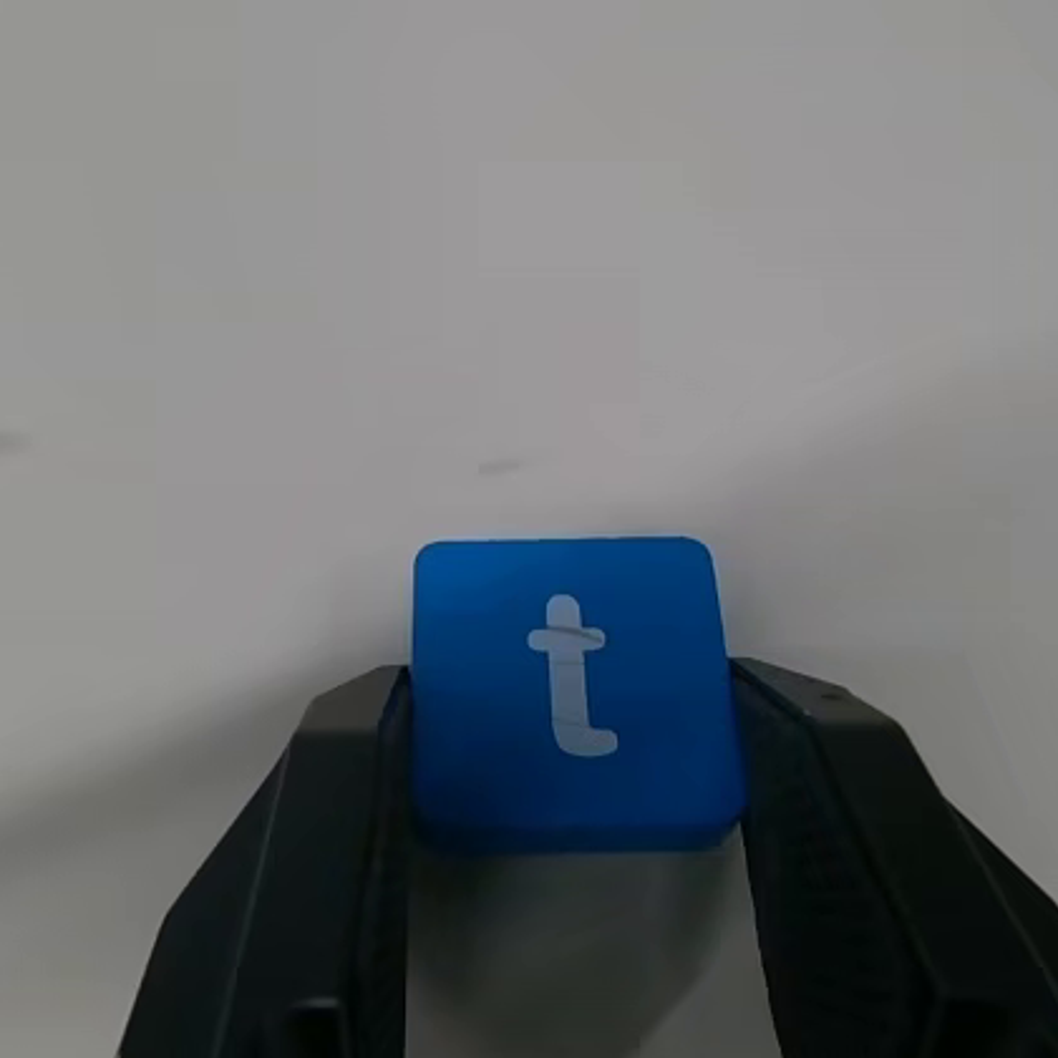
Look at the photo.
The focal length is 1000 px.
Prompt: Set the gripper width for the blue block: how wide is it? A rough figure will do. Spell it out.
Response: three centimetres

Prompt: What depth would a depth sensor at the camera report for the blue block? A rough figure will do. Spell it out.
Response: nine centimetres

